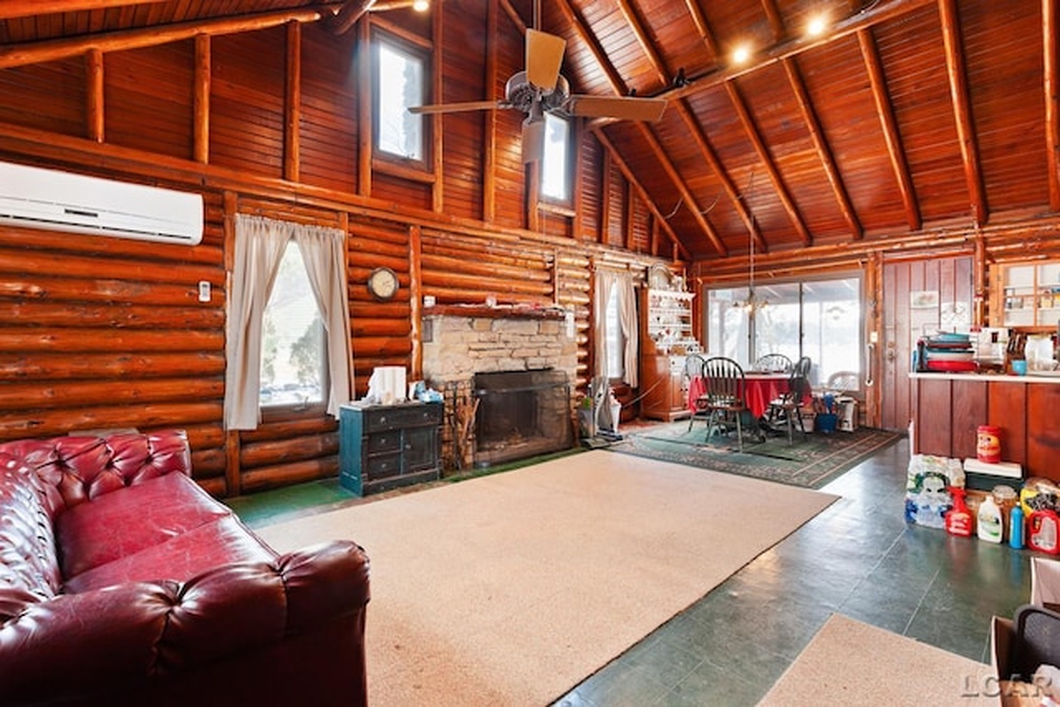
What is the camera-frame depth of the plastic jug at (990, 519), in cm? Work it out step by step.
Edge pixels: (990, 494), (990, 543)
True size across the line of sight ≈ 32.9 cm
Apparent size = 543 - 494 = 49 px
Focal length ≈ 520 px
Distance = focal length × true size / apparent size = 520 × 32.9 / 49 = 349.1 cm
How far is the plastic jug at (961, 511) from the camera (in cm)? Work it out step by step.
Edge pixels: (959, 487), (959, 537)
True size across the line of sight ≈ 35.0 cm
Apparent size = 537 - 487 = 50 px
Distance = focal length × true size / apparent size = 520 × 35.0 / 50 = 364.0 cm
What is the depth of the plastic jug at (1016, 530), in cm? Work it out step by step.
Edge pixels: (1016, 504), (1016, 549)
True size across the line of sight ≈ 29.7 cm
Apparent size = 549 - 504 = 45 px
Distance = focal length × true size / apparent size = 520 × 29.7 / 45 = 343.2 cm
